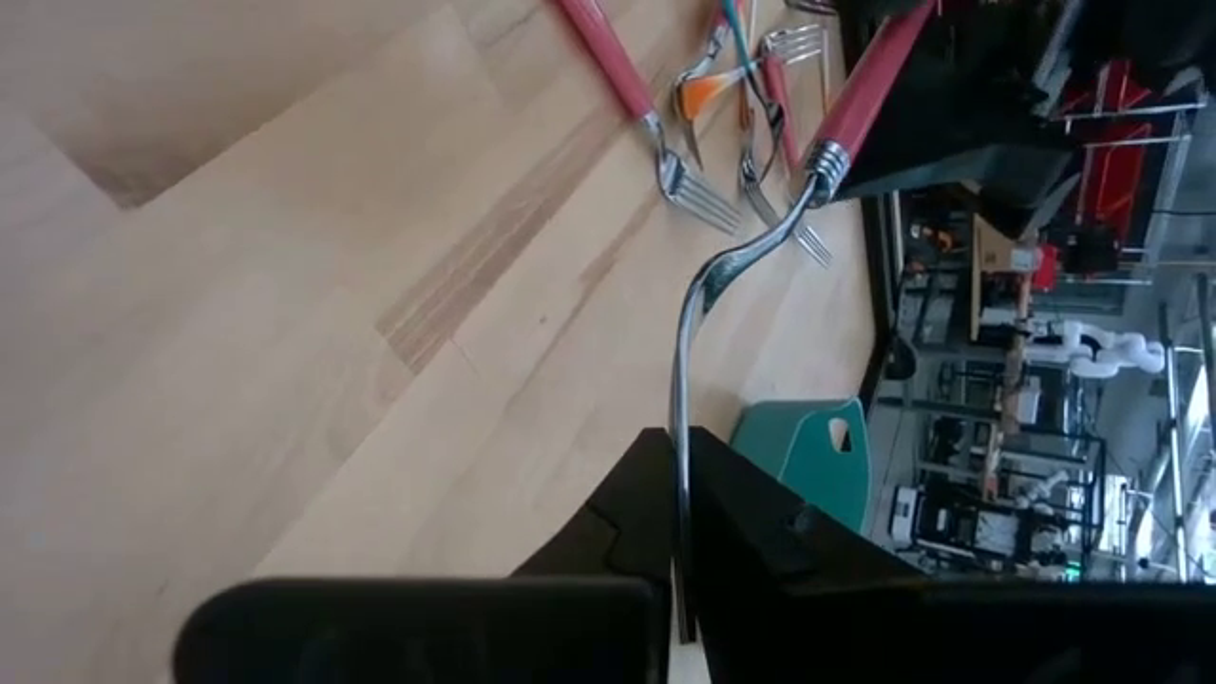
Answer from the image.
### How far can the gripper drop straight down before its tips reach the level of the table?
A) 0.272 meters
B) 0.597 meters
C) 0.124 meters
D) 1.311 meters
C) 0.124 meters

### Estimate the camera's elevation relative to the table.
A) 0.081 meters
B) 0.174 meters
B) 0.174 meters

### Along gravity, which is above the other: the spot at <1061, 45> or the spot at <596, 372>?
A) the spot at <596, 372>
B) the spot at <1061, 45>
B) the spot at <1061, 45>

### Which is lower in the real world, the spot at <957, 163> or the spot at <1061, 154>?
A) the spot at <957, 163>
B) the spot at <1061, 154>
A) the spot at <957, 163>

